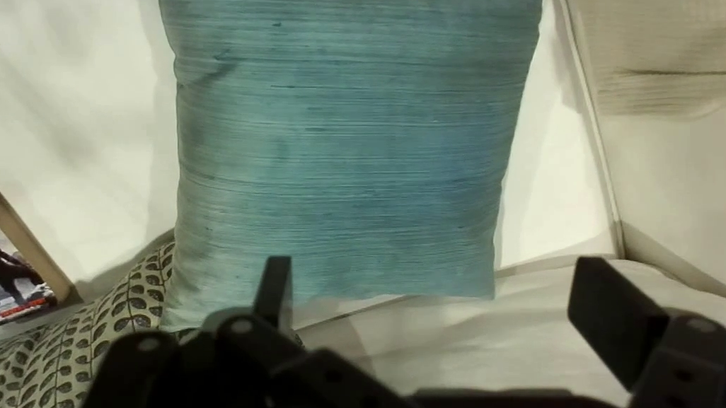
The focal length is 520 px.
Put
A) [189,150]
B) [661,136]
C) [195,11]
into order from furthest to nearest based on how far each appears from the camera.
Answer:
[661,136]
[189,150]
[195,11]

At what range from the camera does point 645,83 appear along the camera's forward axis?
1.731ft

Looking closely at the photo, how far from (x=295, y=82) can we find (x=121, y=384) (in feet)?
1.16

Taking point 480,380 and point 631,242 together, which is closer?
point 480,380

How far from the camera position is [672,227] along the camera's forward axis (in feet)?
2.01

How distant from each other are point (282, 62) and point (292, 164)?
0.08m

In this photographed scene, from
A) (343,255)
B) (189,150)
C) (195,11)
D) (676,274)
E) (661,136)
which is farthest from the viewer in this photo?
(676,274)

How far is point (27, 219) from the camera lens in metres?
0.62

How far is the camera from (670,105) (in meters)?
0.51

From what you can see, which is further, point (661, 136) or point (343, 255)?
point (661, 136)

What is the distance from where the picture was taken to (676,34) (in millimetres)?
470

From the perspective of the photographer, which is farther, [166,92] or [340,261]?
[166,92]

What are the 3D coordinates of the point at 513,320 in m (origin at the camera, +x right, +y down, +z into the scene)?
(0.182, 0.143, 0.641)

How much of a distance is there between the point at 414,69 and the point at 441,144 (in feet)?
0.24

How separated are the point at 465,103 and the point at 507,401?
0.40m

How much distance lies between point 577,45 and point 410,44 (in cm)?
25.7

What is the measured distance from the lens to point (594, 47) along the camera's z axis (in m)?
0.57

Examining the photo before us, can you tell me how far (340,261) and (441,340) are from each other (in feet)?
0.71

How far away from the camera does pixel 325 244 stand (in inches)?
19.31

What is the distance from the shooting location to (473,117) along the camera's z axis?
475 mm

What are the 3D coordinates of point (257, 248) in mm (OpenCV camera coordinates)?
(-98, 42, 476)

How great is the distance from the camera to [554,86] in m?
0.61

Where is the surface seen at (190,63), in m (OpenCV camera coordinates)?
(-0.147, -0.120, 0.437)
